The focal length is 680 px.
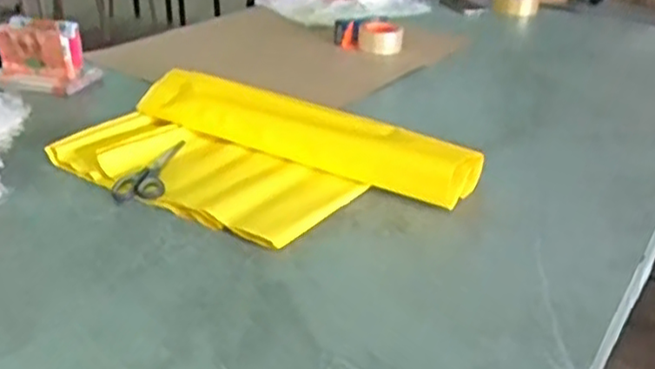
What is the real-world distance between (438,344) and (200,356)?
25.2 cm

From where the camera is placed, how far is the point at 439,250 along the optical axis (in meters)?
0.910

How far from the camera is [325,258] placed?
871 mm

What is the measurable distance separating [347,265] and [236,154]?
315mm

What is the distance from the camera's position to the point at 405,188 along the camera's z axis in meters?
1.028

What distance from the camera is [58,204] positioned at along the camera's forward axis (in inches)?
38.01

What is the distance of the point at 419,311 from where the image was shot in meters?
0.777

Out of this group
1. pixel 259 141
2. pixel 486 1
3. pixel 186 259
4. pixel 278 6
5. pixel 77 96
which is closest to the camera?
pixel 186 259

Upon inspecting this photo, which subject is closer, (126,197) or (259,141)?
(126,197)

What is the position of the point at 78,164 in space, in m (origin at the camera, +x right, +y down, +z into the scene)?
(-0.378, -0.031, 1.038)

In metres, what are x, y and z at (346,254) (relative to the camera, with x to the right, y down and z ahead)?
(0.024, 0.091, 0.893)

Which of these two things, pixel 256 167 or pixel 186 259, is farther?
pixel 256 167

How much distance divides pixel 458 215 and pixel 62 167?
600mm

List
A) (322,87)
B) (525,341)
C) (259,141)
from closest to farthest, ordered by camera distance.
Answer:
(525,341) < (259,141) < (322,87)

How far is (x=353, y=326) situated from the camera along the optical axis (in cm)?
75.0

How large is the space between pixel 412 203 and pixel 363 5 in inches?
45.81

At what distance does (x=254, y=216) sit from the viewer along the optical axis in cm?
91.1

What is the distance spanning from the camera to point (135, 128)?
1181 mm

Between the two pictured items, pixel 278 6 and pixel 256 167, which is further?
pixel 278 6

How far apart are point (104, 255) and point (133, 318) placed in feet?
0.495

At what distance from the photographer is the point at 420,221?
3.200ft

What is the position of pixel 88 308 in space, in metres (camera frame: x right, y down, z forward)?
(-0.269, 0.139, 0.769)

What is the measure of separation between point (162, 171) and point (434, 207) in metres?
0.416
